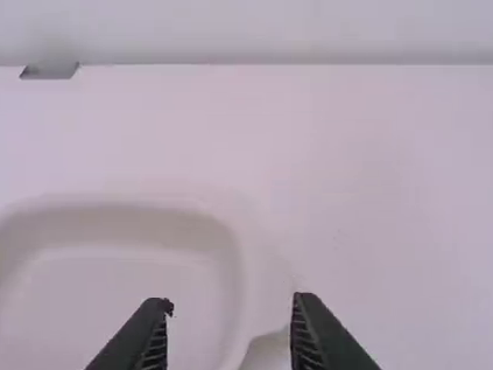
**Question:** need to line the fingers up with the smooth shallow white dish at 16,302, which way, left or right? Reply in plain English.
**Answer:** Relative to my fingers, the smooth shallow white dish at 16,302 is on my left.

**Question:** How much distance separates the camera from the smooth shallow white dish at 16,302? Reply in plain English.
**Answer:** From where the picture was taken, the smooth shallow white dish at 16,302 is about 0.313 m away.

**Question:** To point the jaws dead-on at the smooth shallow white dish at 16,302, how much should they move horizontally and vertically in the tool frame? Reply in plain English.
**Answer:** The in-plane displacement from the gripper axis to the smooth shallow white dish at 16,302 amounts to 0.148 m to the left and 0.156 m down.

